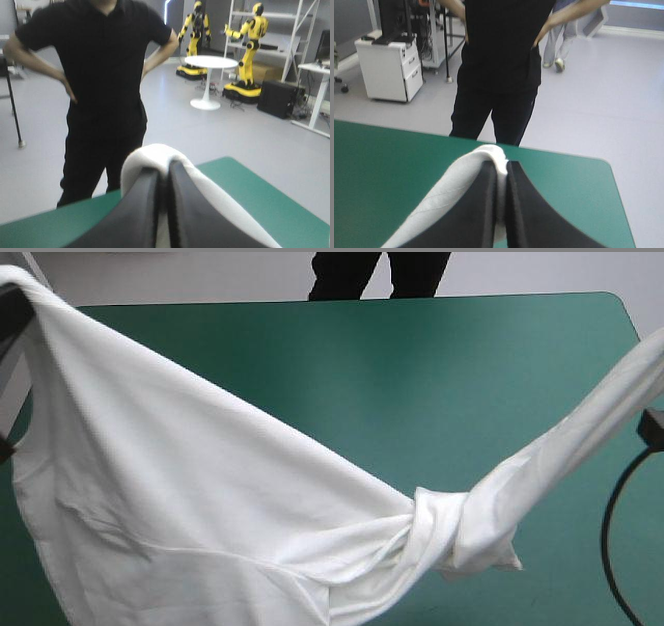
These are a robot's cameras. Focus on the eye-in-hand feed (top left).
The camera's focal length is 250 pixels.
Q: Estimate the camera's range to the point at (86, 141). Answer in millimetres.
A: 1133 millimetres
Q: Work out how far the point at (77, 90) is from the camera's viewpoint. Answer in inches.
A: 40.5 inches
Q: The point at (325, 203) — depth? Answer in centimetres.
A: 214.7 centimetres
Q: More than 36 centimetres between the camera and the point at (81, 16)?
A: Yes
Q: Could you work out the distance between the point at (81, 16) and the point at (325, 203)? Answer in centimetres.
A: 233.9 centimetres
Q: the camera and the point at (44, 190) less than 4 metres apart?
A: Yes
